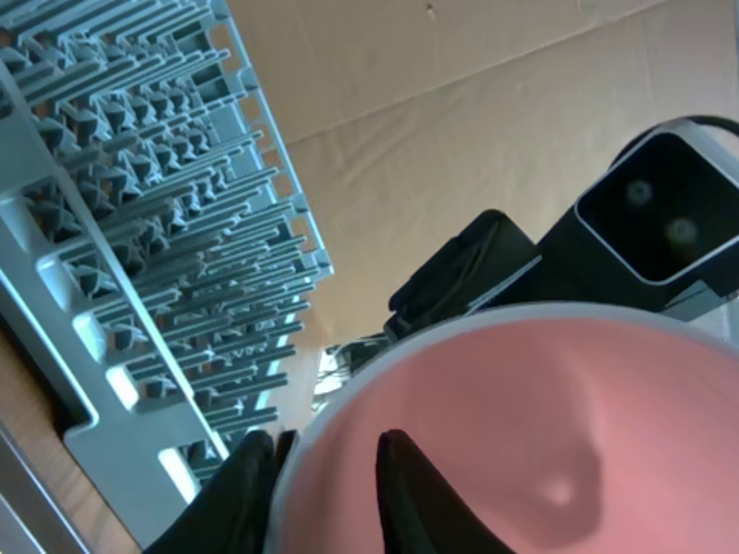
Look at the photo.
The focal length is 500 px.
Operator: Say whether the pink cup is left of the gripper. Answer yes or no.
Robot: No
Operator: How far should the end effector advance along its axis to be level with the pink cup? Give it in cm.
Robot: 2.2 centimetres
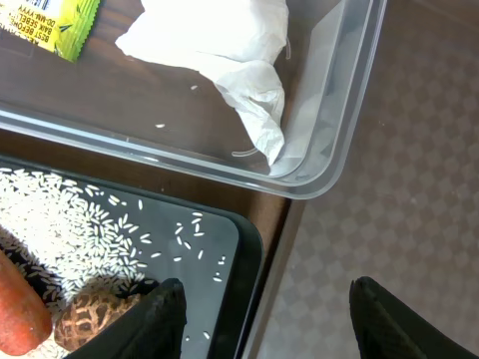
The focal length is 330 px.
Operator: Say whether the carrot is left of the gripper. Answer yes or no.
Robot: Yes
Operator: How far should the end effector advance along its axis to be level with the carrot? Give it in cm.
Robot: 5.7 centimetres
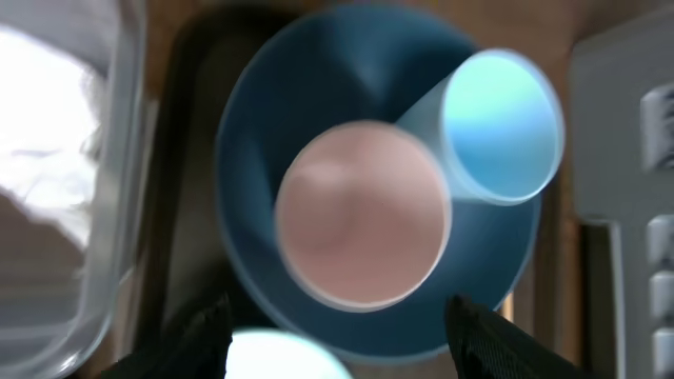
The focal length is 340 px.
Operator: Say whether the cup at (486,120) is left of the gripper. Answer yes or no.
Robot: No
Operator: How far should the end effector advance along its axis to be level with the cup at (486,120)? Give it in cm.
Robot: 12.7 centimetres
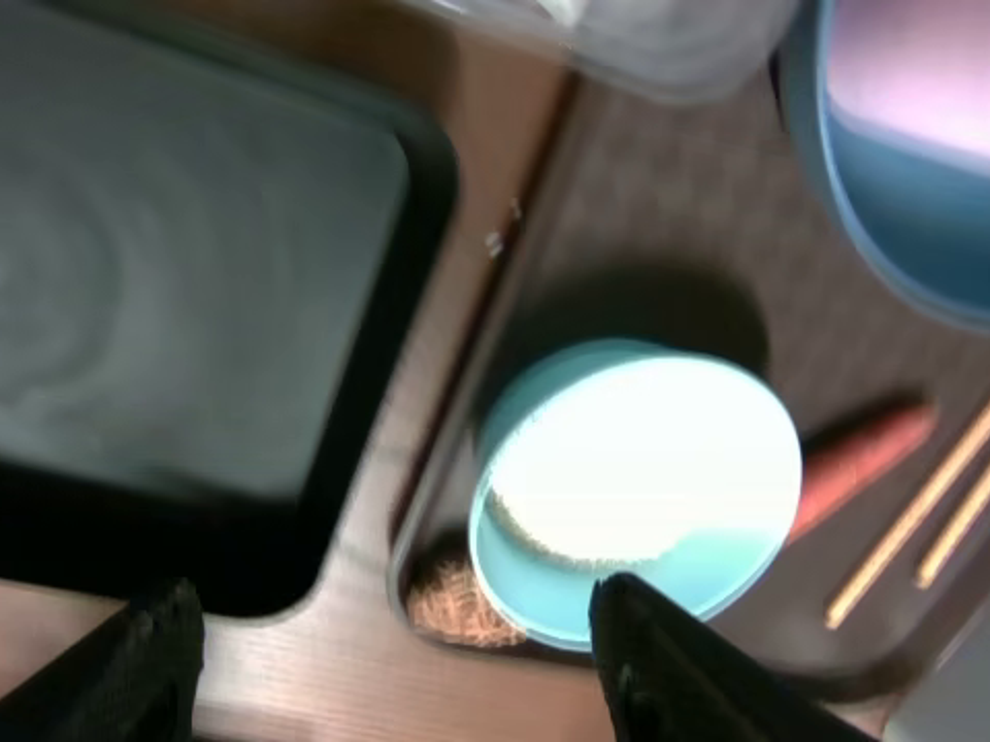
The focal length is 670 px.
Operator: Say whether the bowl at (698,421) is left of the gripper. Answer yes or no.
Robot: No
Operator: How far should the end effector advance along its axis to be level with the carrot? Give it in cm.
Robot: 15.9 centimetres
